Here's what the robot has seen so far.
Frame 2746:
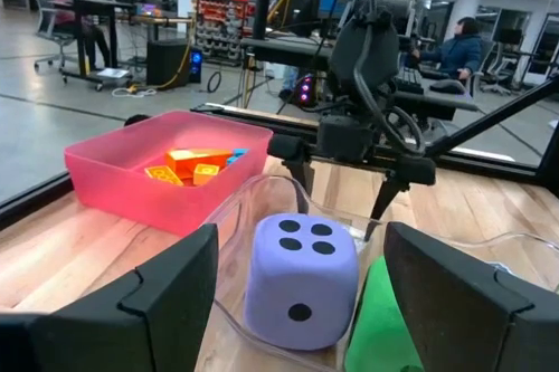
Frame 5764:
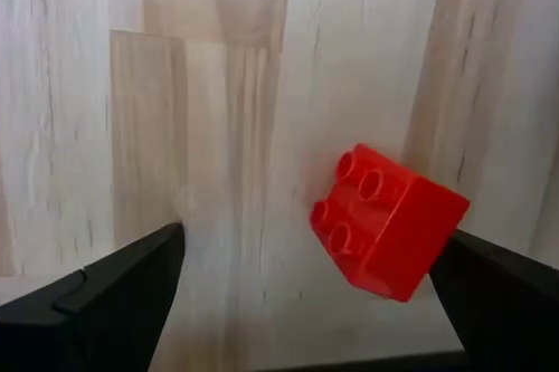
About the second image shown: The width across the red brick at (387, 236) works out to 3.2 centimetres.
